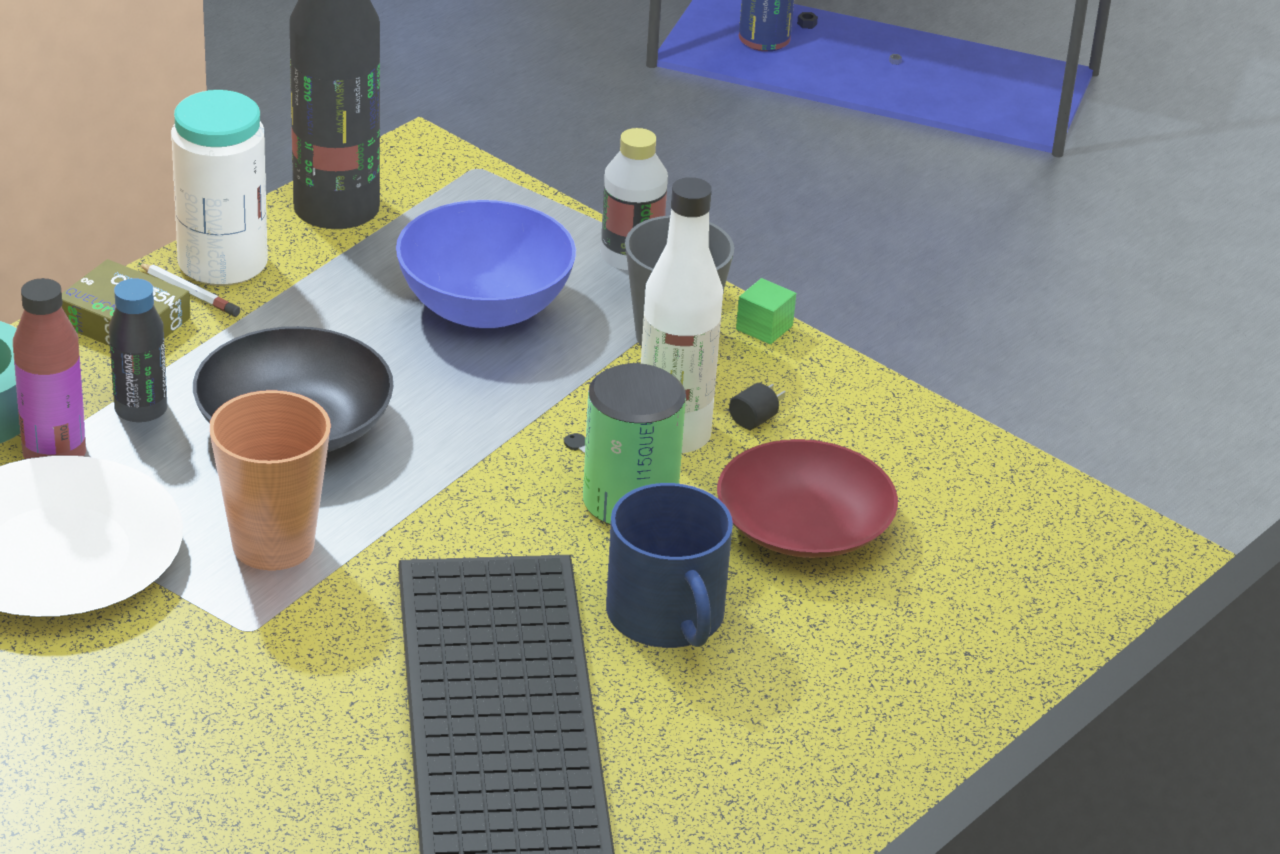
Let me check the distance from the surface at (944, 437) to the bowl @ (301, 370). My estimate is 1.7 ft.
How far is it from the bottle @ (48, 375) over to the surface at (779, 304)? Roughly 2.0 ft.
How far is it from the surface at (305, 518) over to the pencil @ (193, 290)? Roughly 1.2 ft.
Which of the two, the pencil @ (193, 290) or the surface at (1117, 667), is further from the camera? My answer is the pencil @ (193, 290).
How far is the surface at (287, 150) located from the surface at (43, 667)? It comes to 6.6 ft.
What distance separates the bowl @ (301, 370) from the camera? Maybe 8.0 ft.
